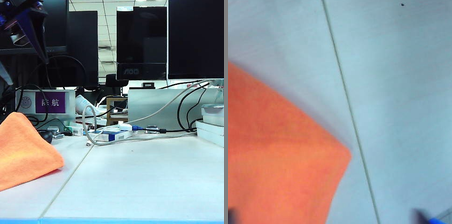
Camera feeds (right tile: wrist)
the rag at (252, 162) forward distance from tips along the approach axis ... 5 inches.
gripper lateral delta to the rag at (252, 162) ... 3 inches to the left.
